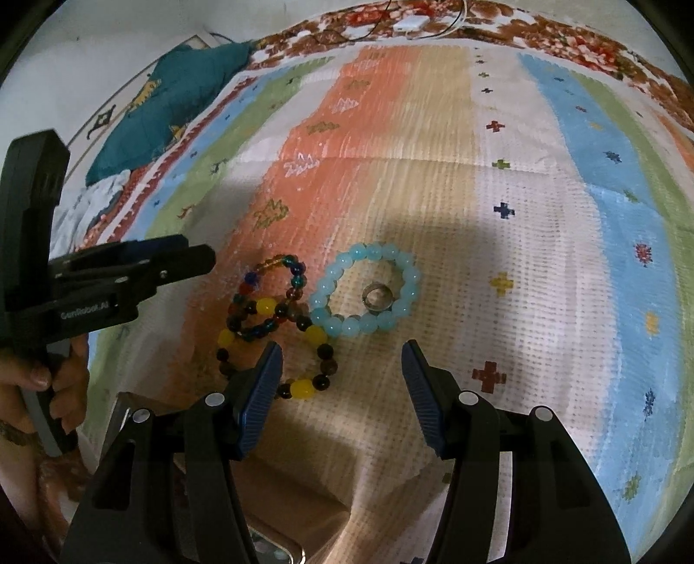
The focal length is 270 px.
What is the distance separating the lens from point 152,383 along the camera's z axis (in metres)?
0.183

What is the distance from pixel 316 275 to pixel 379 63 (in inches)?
16.28

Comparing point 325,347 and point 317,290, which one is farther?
point 317,290

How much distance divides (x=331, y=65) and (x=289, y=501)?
24.25 inches

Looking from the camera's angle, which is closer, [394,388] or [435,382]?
[435,382]

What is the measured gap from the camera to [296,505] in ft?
0.341

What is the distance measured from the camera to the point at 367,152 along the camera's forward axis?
0.234 meters

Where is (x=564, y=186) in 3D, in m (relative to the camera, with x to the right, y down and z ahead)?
(0.181, -0.081, 0.154)

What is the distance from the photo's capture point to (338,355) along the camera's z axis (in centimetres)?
15.6

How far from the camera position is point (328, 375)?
0.489 feet

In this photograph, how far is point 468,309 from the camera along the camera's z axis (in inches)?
5.75

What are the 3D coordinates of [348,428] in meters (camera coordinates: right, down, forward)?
(0.002, 0.081, 0.134)

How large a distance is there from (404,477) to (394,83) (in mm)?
429

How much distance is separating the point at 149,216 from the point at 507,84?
1.880 ft

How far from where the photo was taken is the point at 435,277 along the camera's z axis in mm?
161

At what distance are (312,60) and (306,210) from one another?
0.507 m

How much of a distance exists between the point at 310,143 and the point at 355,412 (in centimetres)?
26.8

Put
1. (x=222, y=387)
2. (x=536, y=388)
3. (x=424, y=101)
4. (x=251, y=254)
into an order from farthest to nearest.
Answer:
(x=424, y=101) > (x=251, y=254) > (x=222, y=387) > (x=536, y=388)

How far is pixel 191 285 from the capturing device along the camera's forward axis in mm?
218

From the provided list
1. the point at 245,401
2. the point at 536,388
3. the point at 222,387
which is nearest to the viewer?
the point at 245,401

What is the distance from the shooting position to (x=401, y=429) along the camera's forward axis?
12.6 cm

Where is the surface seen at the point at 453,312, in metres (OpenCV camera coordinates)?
(0.064, 0.017, 0.148)

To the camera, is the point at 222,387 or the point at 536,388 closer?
the point at 536,388
